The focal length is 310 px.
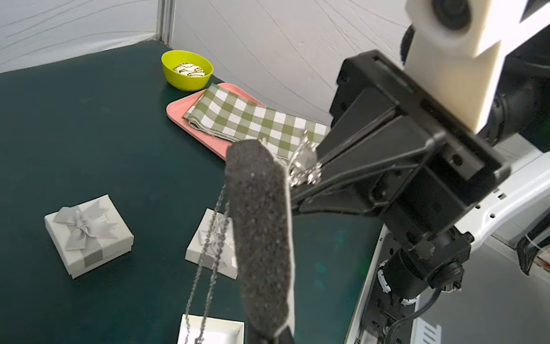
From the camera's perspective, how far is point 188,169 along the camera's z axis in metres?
0.54

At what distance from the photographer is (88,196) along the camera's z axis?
44.2cm

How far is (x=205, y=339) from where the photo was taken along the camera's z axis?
0.36 m

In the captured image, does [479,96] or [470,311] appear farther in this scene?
[470,311]

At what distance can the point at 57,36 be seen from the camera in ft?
2.07

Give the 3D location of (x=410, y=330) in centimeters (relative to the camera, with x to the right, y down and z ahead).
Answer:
(19.6, 21.4, 44.8)

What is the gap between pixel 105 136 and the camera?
53.2 centimetres

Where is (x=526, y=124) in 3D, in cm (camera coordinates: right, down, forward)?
(16.0, -2.8, 19.9)

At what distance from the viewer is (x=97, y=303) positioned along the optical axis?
0.35 m

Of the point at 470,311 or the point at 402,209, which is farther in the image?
the point at 470,311

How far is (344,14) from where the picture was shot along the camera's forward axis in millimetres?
644

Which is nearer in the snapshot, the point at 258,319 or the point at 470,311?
the point at 258,319

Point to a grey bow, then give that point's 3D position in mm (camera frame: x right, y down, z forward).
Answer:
(90, 234), at (-219, 69, 365)

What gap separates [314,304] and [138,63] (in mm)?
626

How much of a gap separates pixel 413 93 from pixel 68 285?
0.40 meters

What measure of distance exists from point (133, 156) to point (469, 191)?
1.641ft

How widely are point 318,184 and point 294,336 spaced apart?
320 millimetres

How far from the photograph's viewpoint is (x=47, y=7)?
23.18 inches
